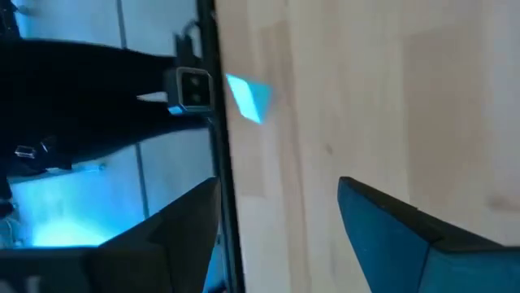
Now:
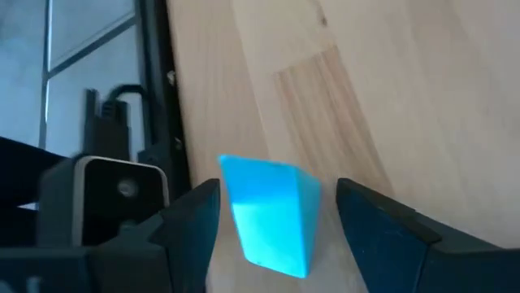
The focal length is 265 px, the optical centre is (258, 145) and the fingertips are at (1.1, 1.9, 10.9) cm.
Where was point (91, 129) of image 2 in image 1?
[179, 53]
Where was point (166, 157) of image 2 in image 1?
[210, 64]
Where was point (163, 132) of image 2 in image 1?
[209, 50]
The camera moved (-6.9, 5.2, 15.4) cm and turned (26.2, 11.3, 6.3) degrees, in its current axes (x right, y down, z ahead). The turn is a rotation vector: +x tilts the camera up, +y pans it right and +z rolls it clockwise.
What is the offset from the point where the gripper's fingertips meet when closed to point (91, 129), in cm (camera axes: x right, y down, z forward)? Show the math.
Same point in image 1: (179, 53)
Lens distortion: small
Corrected for the turn = (179, 53) rotated by (-26.2, -11.3, -6.3) degrees = (119, 188)
Parallax in y = 188 - 129 = 59 px
Pixels from centre = 188 - 145 = 43 px
Depth = (focal length * move down - pixels from centre * move ahead) / parallax = (265 * 5.2 - 43 * 15.4) / 59 = (1378 - 662.2) / 59 = 715.8 / 59 = 12.1 cm
Right of the camera = (x - centre x) * depth / focal length = (91 - 258) * 12.1 / 265 = -7.6 cm
Down from the camera = (y - centre y) * depth / focal length = (129 - 145) * 12.1 / 265 = -0.7 cm
From the fingertips = (right, down, depth) - fingertips = (-7.6, -0.7, 12.1) - (1.1, 1.9, 10.9) = (-8.7, -2.6, 1.2) cm
Is that point where the fingertips would close? no
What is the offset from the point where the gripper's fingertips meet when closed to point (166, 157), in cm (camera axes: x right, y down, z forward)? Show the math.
Same point in image 1: (210, 64)
Lens distortion: small
Corrected for the turn = (210, 64) rotated by (-26.2, -11.3, -6.3) degrees = (152, 196)
Parallax in y = 196 - 157 = 39 px
Pixels from centre = 196 - 145 = 51 px
Depth = (focal length * move down - pixels from centre * move ahead) / parallax = (265 * 5.2 - 51 * 15.4) / 39 = (1378 - 785.4) / 39 = 592.6 / 39 = 15.2 cm
Right of the camera = (x - centre x) * depth / focal length = (166 - 258) * 15.2 / 265 = -5.3 cm
Down from the camera = (y - centre y) * depth / focal length = (157 - 145) * 15.2 / 265 = 0.7 cm
From the fingertips = (right, down, depth) - fingertips = (-5.3, 0.7, 15.2) - (1.1, 1.9, 10.9) = (-6.4, -1.2, 4.3) cm
Is that point where the fingertips would close? no
